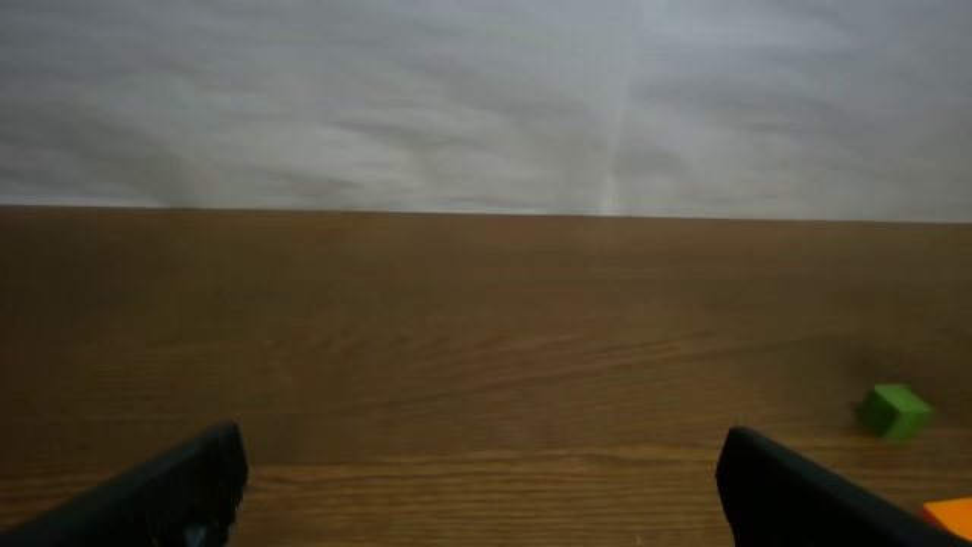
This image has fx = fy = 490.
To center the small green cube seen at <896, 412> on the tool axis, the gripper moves 29 centimetres to the right and 16 centimetres down.
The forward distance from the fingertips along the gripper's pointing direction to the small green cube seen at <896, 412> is 20 centimetres.
